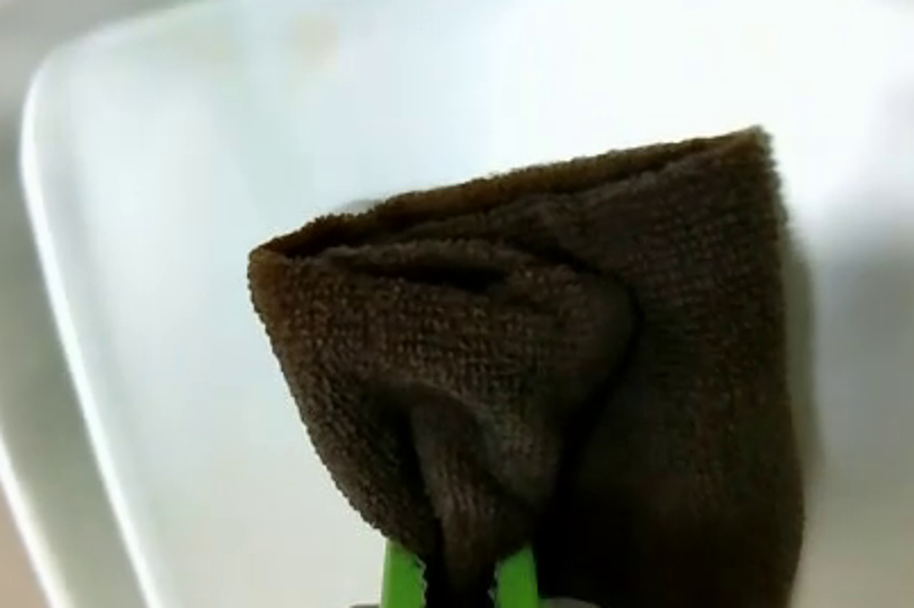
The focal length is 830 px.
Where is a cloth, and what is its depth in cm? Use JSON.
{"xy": [588, 325], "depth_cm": 11.4}
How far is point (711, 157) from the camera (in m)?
0.113
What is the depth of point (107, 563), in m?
0.229
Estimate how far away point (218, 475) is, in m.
0.202
